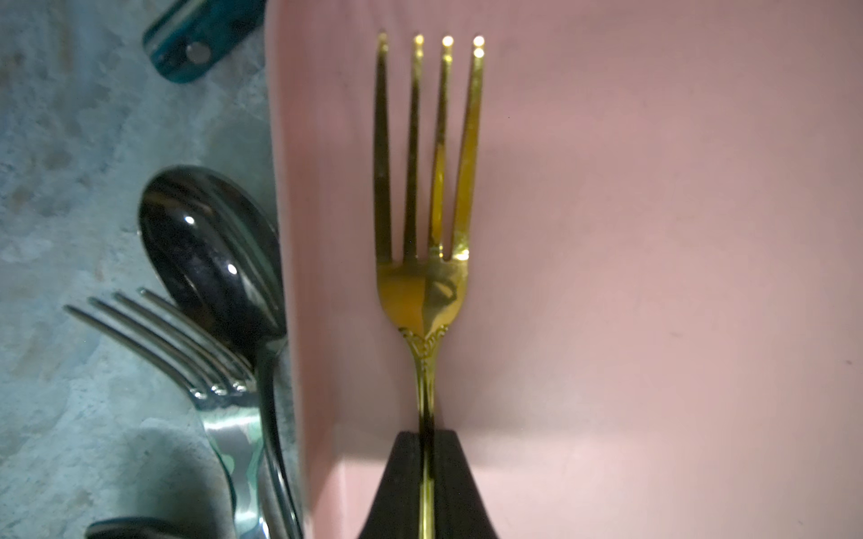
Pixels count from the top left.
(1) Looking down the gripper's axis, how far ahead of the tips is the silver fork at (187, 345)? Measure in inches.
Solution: About 0.7 in
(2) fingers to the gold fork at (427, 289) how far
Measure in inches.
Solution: About 1.8 in
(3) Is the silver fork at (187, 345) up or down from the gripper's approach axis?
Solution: Up
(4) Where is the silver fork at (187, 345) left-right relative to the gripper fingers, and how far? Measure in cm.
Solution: 8.0 cm left
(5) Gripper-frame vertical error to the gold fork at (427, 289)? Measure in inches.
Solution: 1.7 in up
